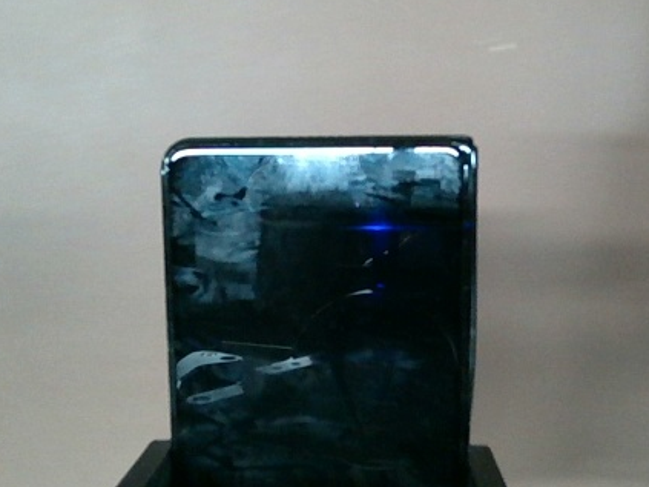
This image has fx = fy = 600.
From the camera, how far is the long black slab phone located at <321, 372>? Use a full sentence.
In this image, the depth of the long black slab phone located at <321, 372> is roughly 135 mm.
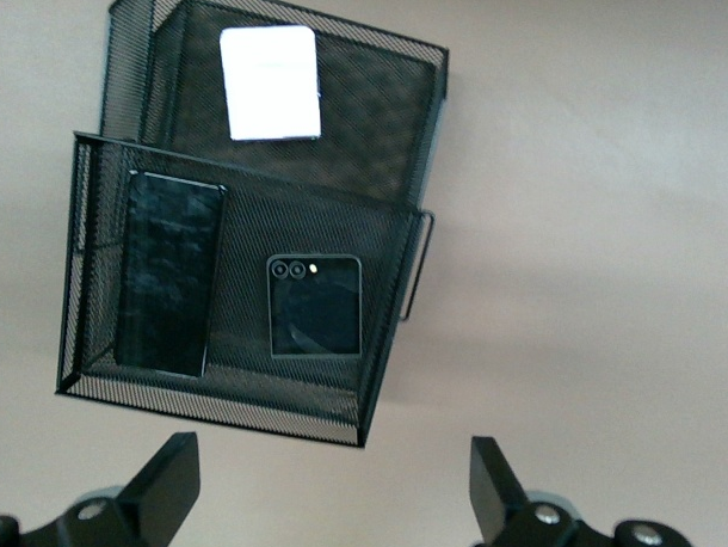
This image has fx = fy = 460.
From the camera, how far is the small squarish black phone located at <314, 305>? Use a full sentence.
In this image, the depth of the small squarish black phone located at <314, 305> is roughly 354 mm.
